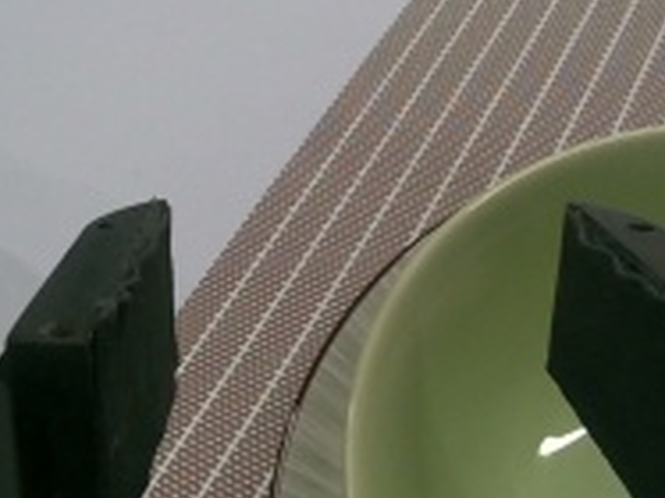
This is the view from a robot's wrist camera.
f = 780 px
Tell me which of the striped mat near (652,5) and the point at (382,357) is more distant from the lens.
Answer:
The striped mat near (652,5).
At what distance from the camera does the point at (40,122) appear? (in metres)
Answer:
0.284 metres.
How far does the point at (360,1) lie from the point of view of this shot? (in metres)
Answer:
0.296 metres.
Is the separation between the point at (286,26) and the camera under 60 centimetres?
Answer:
Yes.
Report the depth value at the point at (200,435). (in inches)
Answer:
7.9 inches.
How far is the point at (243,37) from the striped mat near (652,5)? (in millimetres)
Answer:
148 millimetres.
